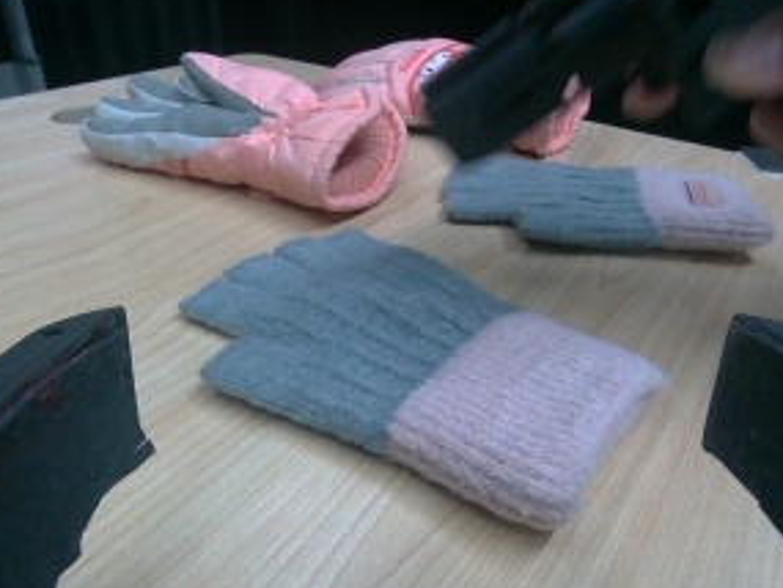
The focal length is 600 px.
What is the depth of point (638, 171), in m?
0.337
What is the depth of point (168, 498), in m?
0.158
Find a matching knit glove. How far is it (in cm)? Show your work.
Location: (578, 207)
Edges: (445, 195), (771, 220)
Apparent size = sqrt((771 - 445)^2 + (220 - 195)^2) = 327 px
Actual size: about 15.6 cm
Distance from the camera = focal length * actual size / apparent size = 600 * 15.6 / 327 = 28.6 cm
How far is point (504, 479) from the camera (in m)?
0.149
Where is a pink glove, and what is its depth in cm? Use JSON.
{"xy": [391, 70], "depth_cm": 42.2}
